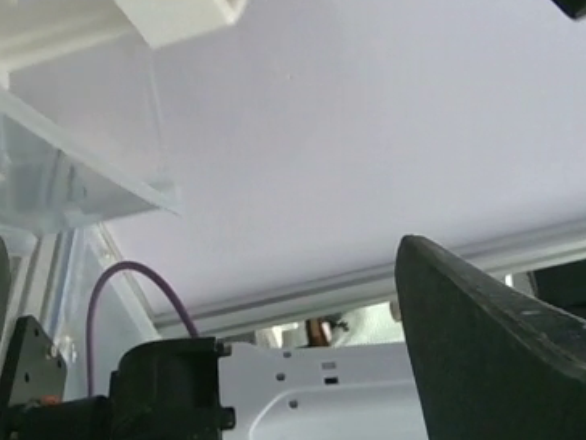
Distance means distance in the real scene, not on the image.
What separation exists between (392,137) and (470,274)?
591mm

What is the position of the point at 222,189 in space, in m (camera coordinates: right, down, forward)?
(-0.074, -0.032, 0.721)

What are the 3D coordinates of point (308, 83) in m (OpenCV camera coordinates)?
(0.013, -0.129, 0.651)

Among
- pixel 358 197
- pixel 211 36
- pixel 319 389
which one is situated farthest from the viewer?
pixel 358 197

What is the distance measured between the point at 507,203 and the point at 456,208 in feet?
0.180

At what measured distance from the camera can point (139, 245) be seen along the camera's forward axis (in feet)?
2.492

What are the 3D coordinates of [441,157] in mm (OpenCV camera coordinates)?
(148, -65, 725)

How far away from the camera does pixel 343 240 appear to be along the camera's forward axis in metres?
0.784

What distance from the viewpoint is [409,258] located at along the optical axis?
0.145 metres

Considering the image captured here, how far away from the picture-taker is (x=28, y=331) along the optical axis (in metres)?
0.487

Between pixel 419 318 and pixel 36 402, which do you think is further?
pixel 36 402

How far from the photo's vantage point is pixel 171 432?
0.394m

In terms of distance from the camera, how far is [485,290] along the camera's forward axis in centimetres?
11.4

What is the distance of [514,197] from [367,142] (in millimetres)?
180

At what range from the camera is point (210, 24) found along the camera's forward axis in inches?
9.10

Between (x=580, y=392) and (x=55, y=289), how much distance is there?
1.782ft

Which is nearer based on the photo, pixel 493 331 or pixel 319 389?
pixel 493 331

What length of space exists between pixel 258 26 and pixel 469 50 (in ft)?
0.646

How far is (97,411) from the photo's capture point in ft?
1.415

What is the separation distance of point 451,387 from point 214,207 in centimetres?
62.4

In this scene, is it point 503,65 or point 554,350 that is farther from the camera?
point 503,65

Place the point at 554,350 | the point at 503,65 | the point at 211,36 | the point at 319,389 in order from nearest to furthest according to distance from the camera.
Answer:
the point at 554,350, the point at 319,389, the point at 211,36, the point at 503,65

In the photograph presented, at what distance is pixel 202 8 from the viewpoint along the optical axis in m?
0.220
